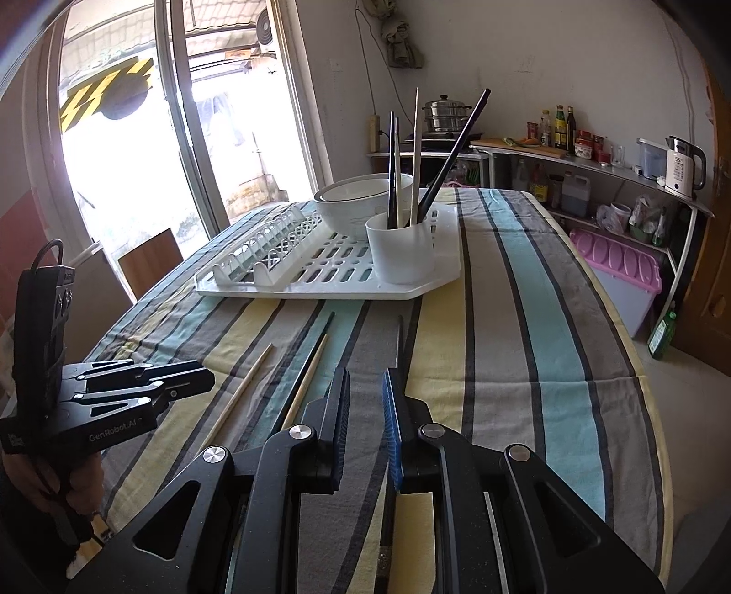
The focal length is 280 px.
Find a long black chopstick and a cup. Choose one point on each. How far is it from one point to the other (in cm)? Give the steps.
Long black chopstick: pixel (427, 201), depth ≈ 24.4 cm
Cup: pixel (402, 252), depth ≈ 26.9 cm
Gap across the image ≈ 5.0 cm
Depth gap = 26.9 - 24.4 = 2.5 cm
Total distance = sqrt(gap across the image^2 + depth gap^2) = sqrt(5.0^2 + 2.5^2) = 5.6 cm
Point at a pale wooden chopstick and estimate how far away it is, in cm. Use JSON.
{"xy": [257, 363], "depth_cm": 24.4}
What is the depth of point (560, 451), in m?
0.131
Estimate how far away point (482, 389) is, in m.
0.187
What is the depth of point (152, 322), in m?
0.352
